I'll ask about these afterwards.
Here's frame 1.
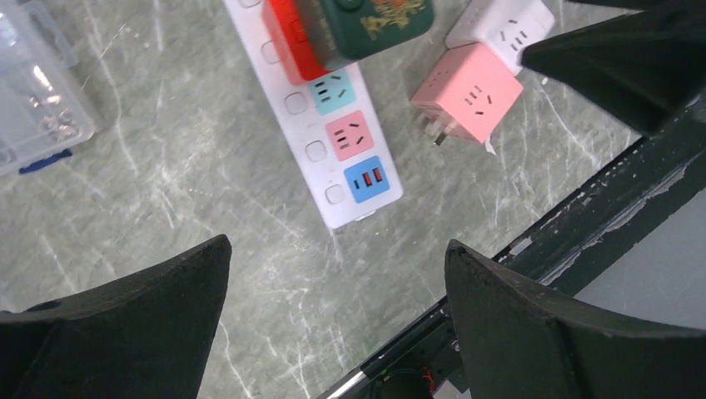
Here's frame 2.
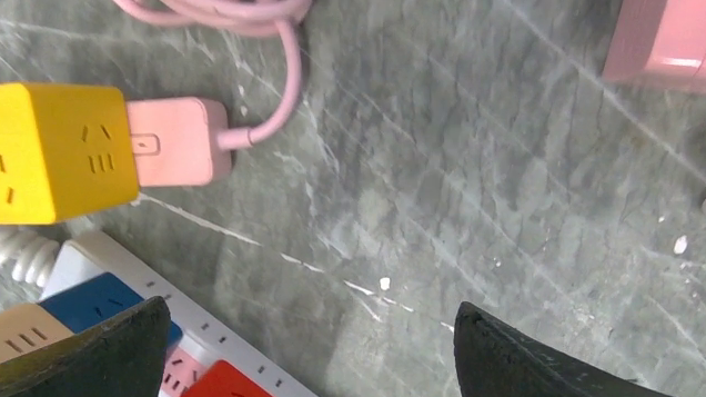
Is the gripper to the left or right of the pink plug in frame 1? Left.
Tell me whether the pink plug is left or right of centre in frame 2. Left.
